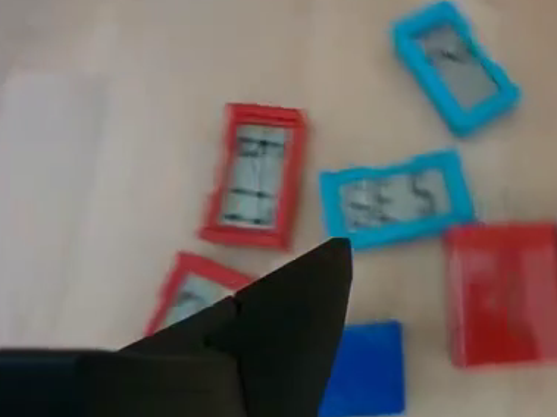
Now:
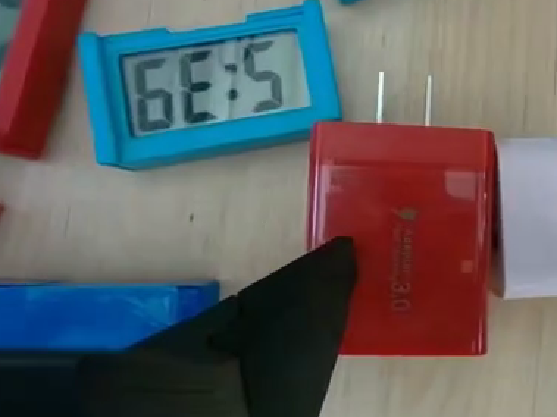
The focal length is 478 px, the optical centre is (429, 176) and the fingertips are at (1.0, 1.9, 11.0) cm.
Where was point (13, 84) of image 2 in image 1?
[283, 207]
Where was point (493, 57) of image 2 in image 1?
[553, 164]
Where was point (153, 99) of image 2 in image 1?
[358, 209]
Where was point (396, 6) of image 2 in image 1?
[489, 137]
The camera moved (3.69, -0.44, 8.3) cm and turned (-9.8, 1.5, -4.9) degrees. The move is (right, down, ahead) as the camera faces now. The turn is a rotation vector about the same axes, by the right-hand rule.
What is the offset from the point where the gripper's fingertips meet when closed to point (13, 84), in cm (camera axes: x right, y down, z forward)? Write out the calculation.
Same point in image 1: (283, 207)
Lens distortion: small
With the camera's turn undone = (283, 207) rotated by (9.8, -1.5, 4.9) degrees = (270, 112)
Parallax in x = 270 - 13 = 257 px
Pixels from centre = 270 - 429 = -159 px
Depth = (focal length * move right - pixels from centre * move ahead) / parallax = (478 * 3.69 - (-159) * 8.3) / 257 = (1763.82 - (-1319.7)) / 257 = 3083.52 / 257 = 12.0 cm
Right of the camera: about -10.6 cm
Down from the camera: about -2.4 cm
From the fingertips = (right, down, depth) - fingertips = (-10.6, -2.4, 12.0) - (1.0, 1.9, 11.0) = (-11.6, -4.3, 1.0) cm
Between the fingers? no
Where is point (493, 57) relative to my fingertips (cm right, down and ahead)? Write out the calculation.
Same point in image 1: (553, 164)
Lens distortion: small
With the camera's turn undone = (553, 164) rotated by (9.8, -1.5, 4.9) degrees = (546, 92)
Parallax in x = 546 - 493 = 53 px
Pixels from centre = 546 - 429 = 117 px
Depth = (focal length * move right - pixels from centre * move ahead) / parallax = (478 * 3.69 - 117 * 8.3) / 53 = (1763.82 - 971.1) / 53 = 792.72 / 53 = 15.0 cm
Right of the camera = (x - centre x) * depth / focal length = (493 - 429) * 15.0 / 478 = 2.0 cm
Down from the camera = (y - centre y) * depth / focal length = (57 - 176) * 15.0 / 478 = -3.7 cm
From the fingertips = (right, down, depth) - fingertips = (2.0, -3.7, 15.0) - (1.0, 1.9, 11.0) = (1.0, -5.6, 4.0) cm
Between the fingers? no
